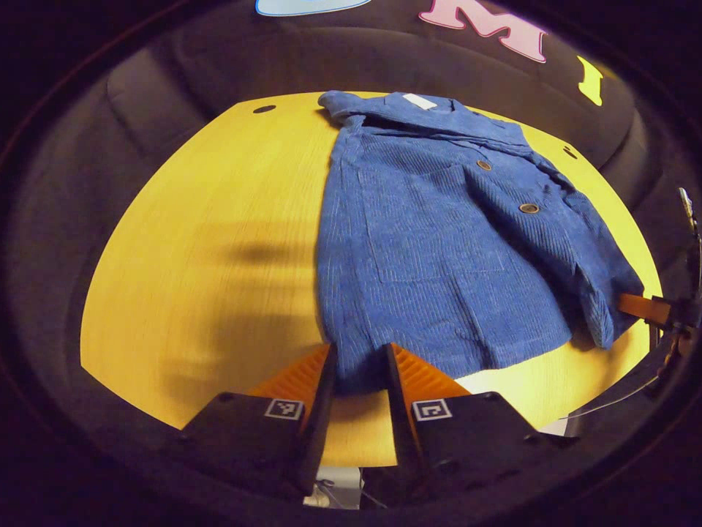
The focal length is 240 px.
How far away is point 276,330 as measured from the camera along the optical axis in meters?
0.147

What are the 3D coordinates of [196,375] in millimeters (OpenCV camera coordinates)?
(-116, 92, 127)

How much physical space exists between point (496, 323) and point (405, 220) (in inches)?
4.70

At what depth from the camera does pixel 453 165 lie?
0.206 meters

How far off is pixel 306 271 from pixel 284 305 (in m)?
0.032

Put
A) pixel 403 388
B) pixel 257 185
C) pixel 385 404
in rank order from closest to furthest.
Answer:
pixel 403 388 < pixel 385 404 < pixel 257 185

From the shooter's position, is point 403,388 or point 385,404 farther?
point 385,404

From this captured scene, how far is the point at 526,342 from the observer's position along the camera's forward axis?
4.94 inches

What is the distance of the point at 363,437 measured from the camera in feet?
0.355

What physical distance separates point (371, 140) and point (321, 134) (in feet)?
0.271

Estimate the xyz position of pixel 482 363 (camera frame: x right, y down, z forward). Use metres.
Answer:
(0.088, 0.075, 0.125)

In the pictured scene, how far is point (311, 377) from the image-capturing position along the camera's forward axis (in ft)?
0.311

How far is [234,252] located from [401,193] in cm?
16.2

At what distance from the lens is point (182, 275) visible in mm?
169

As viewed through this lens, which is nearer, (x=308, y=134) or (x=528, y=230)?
(x=528, y=230)

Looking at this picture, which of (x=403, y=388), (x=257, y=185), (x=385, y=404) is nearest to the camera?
(x=403, y=388)

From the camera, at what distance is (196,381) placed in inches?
4.87

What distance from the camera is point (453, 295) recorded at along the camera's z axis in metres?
0.154

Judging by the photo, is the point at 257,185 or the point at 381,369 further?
the point at 257,185

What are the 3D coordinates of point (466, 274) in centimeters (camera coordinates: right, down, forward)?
(8.8, 0.9, 16.2)

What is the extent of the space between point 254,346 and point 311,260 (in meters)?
0.083

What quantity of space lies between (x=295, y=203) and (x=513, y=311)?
212 mm

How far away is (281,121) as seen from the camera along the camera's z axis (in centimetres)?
31.5
